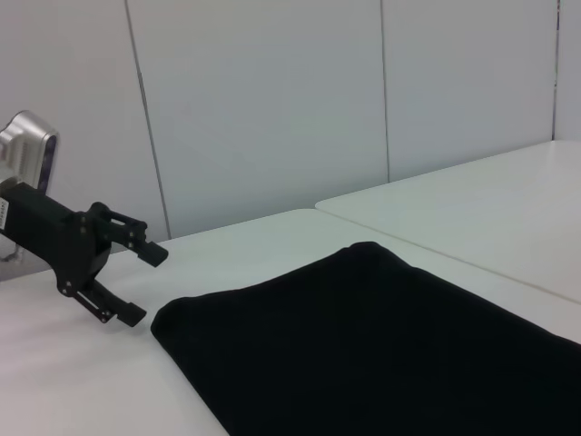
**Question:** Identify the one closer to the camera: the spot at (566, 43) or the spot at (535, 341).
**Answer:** spot at (535, 341)

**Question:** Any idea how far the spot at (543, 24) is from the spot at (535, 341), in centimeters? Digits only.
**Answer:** 82.0

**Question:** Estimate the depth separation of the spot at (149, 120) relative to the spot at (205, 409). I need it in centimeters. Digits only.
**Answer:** 40.2

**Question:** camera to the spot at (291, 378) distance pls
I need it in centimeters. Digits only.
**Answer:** 40.1

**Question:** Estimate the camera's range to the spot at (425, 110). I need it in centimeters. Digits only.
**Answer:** 97.8

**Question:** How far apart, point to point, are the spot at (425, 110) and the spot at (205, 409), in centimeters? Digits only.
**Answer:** 74.1

